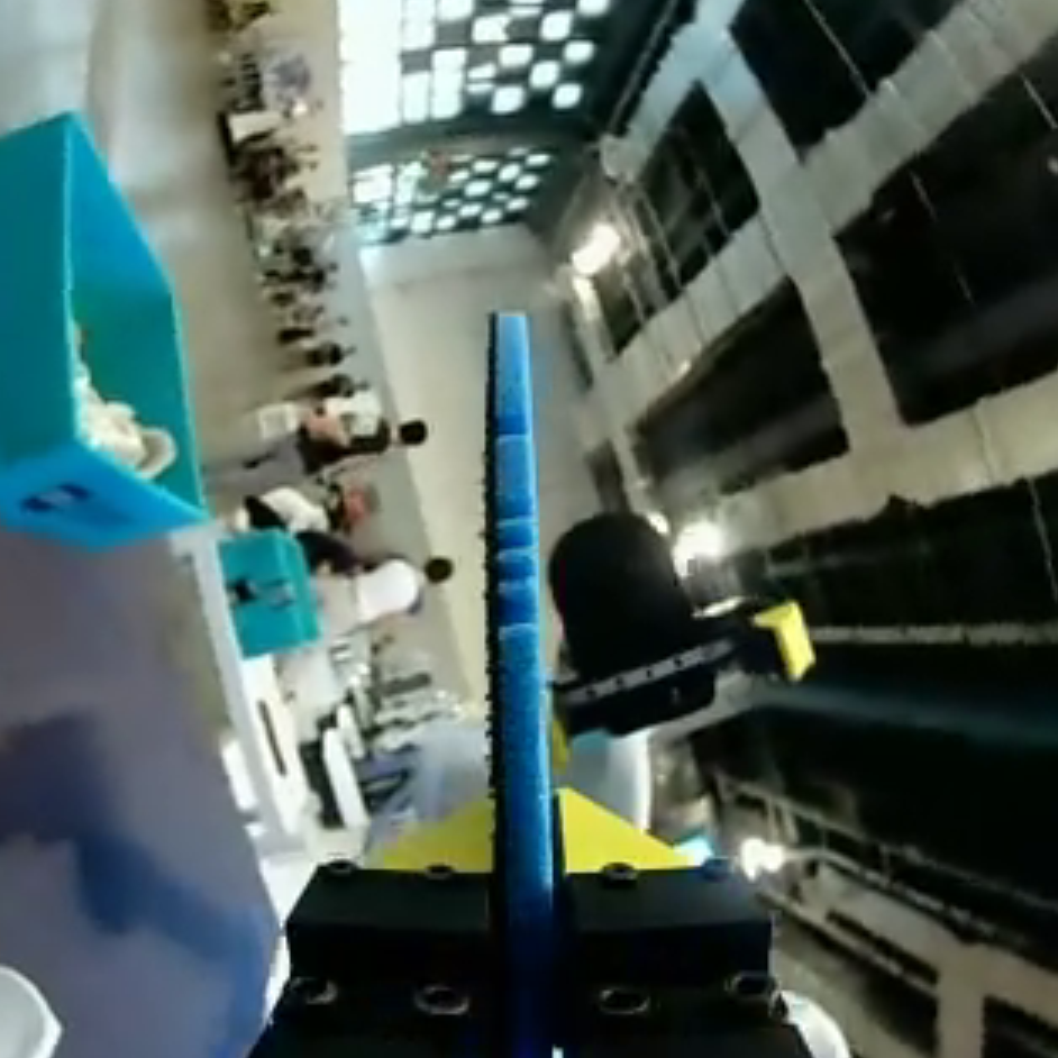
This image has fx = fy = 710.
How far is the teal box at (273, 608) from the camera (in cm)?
165.5
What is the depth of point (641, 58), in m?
6.847
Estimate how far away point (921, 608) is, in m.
5.022
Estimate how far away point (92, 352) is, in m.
0.735
